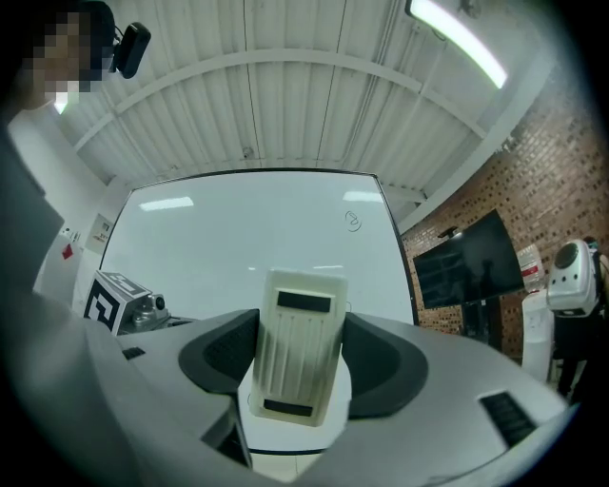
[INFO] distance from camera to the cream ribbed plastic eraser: 77 mm.
